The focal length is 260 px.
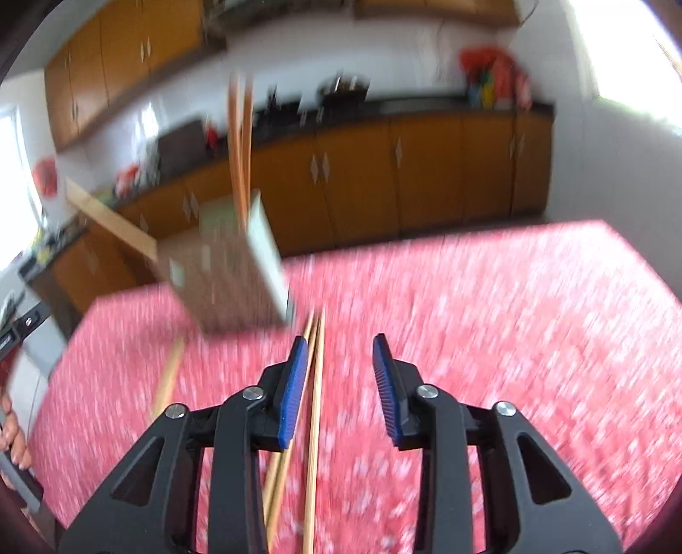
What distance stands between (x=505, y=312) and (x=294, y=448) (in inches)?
10.44

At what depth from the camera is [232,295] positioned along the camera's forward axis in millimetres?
270

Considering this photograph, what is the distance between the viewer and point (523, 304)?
263 mm

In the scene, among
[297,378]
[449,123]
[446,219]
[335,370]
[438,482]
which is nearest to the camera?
[438,482]

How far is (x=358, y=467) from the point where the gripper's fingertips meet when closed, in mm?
121

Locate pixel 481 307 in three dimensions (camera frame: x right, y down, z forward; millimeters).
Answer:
(165, 36, 275)

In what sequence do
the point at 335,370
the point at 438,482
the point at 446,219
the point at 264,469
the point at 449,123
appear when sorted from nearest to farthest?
1. the point at 438,482
2. the point at 264,469
3. the point at 335,370
4. the point at 449,123
5. the point at 446,219

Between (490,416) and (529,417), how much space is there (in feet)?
0.551

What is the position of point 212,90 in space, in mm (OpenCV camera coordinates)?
(-905, -1321, 1348)

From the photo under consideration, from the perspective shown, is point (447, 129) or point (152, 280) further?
point (152, 280)

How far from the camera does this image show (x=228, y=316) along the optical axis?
291 mm

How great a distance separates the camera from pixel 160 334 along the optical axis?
1.091ft

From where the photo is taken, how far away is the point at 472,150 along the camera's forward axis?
4.015ft

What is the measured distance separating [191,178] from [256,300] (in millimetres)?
1302

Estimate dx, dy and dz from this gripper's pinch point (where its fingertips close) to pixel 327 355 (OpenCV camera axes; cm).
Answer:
(-1.5, 4.6, 13.7)

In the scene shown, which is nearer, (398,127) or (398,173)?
(398,127)

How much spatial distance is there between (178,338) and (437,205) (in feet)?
4.805

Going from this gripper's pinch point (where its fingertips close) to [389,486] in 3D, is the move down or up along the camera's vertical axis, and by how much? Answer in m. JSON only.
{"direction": "down", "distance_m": 0.122}

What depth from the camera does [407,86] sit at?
4.763ft

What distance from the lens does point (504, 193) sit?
1383 mm

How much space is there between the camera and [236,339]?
1.003 feet

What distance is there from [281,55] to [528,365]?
1990 millimetres

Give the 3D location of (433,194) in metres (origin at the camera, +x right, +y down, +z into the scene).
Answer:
(0.533, -0.469, 1.391)

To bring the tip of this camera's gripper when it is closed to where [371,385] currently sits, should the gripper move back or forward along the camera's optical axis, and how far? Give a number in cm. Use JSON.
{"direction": "forward", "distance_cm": 10.0}

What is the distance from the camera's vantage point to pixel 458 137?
1.179 m

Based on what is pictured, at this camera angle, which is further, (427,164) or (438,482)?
(427,164)

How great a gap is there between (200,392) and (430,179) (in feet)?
4.720
